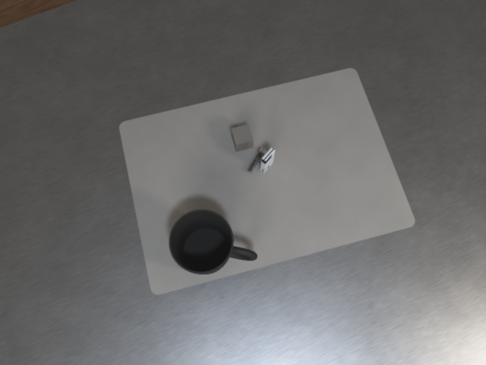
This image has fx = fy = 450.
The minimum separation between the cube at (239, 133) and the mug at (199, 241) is 0.127 meters.
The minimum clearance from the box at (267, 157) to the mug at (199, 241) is 0.110 meters.
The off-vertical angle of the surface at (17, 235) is 90°.
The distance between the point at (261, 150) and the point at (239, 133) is 0.045 meters.
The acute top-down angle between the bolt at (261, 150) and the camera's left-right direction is 60°.
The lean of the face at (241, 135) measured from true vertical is 90°.
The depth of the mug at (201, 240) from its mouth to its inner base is 0.077 meters.
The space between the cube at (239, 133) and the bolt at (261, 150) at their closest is 0.009 meters.
